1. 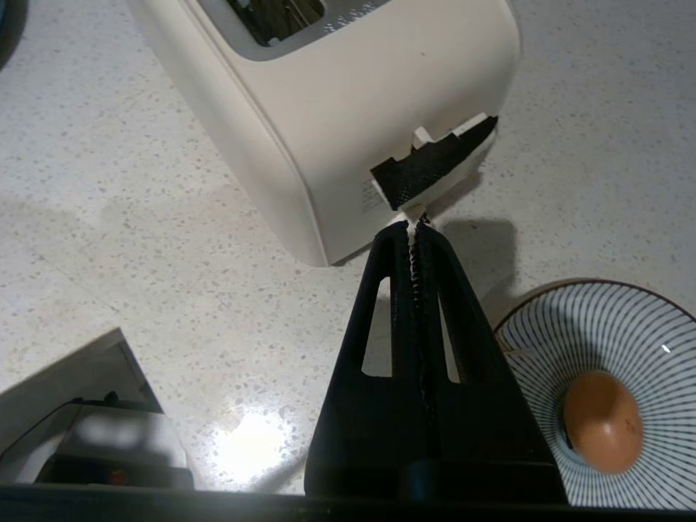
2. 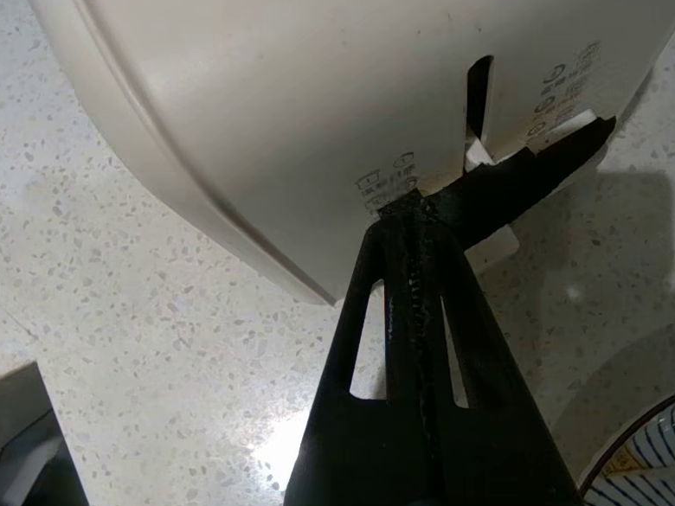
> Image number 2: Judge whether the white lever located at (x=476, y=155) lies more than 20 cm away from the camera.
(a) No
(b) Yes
(a) No
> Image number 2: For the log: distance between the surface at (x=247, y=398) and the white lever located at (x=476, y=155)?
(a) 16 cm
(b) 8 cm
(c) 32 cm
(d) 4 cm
(a) 16 cm
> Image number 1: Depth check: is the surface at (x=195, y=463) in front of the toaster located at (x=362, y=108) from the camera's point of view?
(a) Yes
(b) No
(b) No
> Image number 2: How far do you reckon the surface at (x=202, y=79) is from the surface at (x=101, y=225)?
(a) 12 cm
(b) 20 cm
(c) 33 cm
(b) 20 cm
